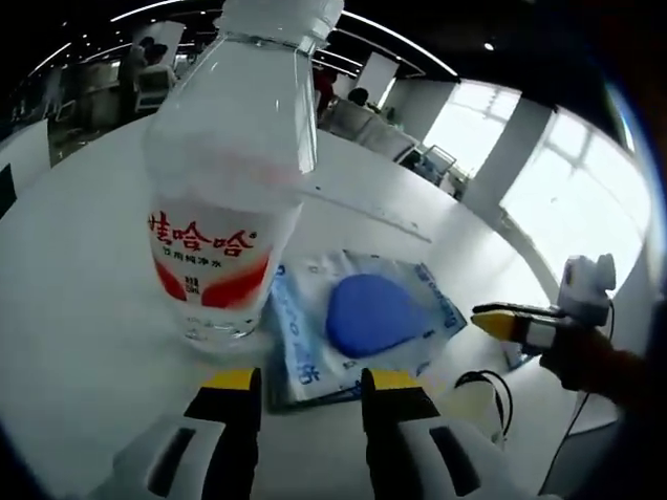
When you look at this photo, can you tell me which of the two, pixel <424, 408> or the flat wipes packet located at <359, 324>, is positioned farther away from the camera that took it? the flat wipes packet located at <359, 324>
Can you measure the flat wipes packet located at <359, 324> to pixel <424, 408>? 11.1 centimetres
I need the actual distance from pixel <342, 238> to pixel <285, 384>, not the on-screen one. 17.9 centimetres
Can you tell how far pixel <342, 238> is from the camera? 26.8 centimetres
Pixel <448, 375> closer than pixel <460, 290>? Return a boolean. true
